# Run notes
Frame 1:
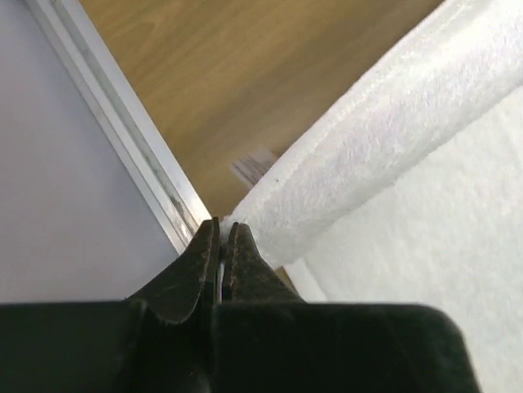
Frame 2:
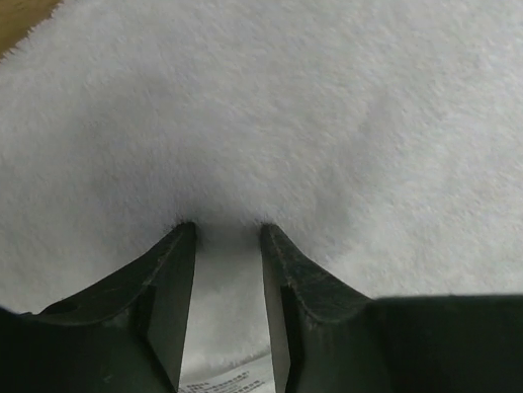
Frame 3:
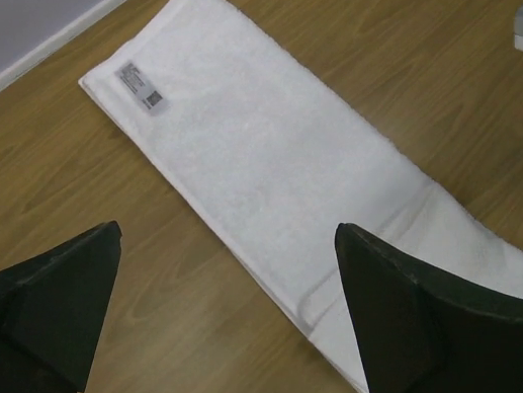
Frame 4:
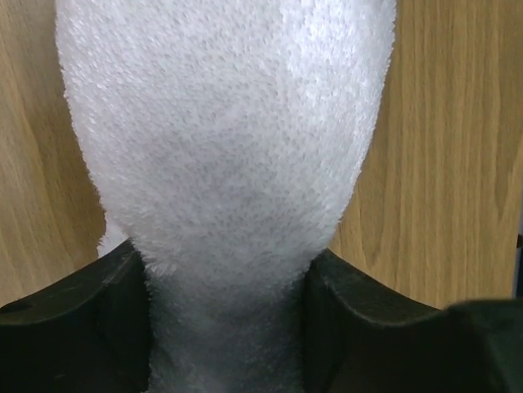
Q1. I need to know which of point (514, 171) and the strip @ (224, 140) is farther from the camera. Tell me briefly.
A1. My answer is point (514, 171).

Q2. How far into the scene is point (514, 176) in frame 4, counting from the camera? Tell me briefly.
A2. 0.244 meters.

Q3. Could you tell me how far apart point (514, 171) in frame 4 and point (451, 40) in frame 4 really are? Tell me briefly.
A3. Looks like 0.093 meters.

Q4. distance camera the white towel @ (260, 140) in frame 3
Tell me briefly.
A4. Depth: 0.430 meters.

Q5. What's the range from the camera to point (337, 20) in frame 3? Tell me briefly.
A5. The camera is 0.481 meters from point (337, 20) in frame 3.

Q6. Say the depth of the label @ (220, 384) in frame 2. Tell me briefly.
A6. I'd say 0.181 meters.

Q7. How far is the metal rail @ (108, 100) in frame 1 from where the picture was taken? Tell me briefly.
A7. It's roughly 0.331 meters from the lens.

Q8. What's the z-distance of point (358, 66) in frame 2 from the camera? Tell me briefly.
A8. Approximately 0.122 meters.

